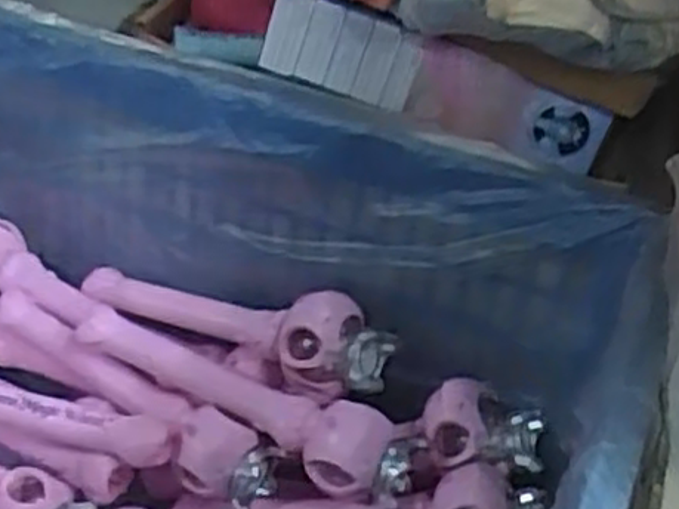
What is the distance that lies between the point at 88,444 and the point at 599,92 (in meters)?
0.567

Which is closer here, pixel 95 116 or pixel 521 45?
pixel 521 45

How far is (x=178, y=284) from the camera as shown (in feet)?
3.470

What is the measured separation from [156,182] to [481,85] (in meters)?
0.336

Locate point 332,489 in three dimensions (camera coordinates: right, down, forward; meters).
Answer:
(-0.007, 0.215, 0.903)

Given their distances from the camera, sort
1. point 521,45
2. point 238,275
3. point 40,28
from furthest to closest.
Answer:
point 238,275 > point 40,28 > point 521,45

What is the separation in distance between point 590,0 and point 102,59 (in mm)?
460

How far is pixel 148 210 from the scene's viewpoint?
101.4cm

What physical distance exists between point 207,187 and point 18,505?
345 millimetres

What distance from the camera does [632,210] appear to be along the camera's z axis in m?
0.838

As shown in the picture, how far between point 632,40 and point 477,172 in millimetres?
171

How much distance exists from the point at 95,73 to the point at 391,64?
288 millimetres

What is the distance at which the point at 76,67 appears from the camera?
954 millimetres

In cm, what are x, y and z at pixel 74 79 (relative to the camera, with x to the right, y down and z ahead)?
(-26.2, -17.4, 96.4)

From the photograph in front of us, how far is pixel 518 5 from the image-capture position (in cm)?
78.6

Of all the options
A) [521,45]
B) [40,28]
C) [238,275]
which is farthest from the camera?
[238,275]

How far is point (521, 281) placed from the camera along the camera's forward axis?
0.916 metres

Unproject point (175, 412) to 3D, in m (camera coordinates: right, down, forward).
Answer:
(-0.162, 0.155, 0.969)

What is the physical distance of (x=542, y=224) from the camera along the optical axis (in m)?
0.868

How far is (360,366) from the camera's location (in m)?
0.929

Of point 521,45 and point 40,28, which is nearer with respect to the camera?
point 521,45

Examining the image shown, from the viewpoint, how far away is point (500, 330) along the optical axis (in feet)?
3.116

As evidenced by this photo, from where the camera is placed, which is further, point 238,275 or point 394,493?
point 238,275
